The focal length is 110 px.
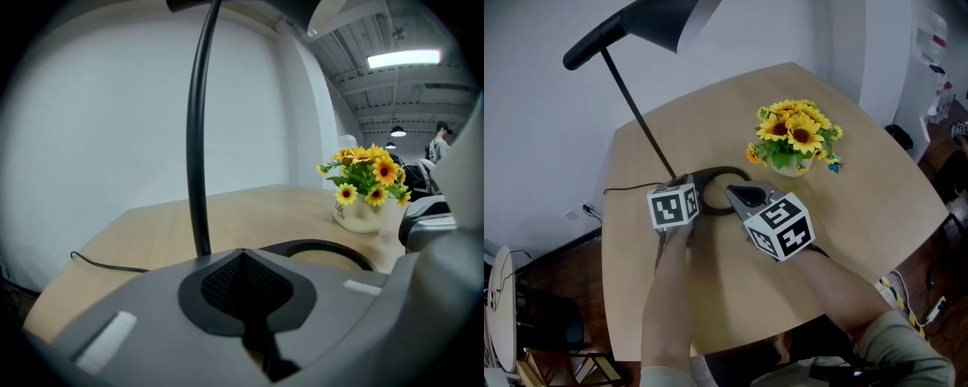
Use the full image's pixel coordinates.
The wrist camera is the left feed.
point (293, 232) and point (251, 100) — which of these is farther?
point (251, 100)

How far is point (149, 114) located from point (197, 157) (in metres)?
0.692

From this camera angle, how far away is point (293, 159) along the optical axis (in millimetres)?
947

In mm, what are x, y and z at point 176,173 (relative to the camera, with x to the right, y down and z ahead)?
(-349, -100, 553)

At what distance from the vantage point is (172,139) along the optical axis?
0.511 m

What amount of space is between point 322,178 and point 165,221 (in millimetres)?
1053

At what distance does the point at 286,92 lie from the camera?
2.716ft

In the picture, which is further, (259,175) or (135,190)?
(259,175)

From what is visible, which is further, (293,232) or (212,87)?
(212,87)

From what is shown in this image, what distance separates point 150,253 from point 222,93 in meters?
0.861

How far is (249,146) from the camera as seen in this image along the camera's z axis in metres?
0.735

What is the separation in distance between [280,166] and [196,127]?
0.900 metres

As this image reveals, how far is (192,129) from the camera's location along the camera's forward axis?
6.5 cm

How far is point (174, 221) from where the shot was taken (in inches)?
12.19

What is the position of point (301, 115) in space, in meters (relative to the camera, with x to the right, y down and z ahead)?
(0.521, -0.676, 0.834)

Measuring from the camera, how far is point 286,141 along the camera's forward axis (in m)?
0.886

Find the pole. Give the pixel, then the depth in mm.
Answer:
[198,128], 67 mm

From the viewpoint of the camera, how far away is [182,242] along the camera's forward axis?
207mm
